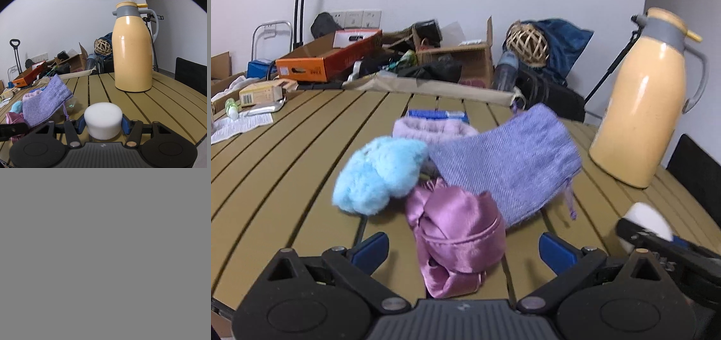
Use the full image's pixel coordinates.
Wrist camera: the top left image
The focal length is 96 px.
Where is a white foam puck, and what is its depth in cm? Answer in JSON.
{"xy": [103, 124], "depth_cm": 11.0}
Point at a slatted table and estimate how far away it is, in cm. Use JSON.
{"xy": [161, 103], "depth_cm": 22.8}
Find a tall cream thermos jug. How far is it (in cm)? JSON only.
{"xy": [133, 54], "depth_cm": 25.8}
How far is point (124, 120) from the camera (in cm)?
11.6
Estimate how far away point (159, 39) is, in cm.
153.7
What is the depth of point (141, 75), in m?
0.281
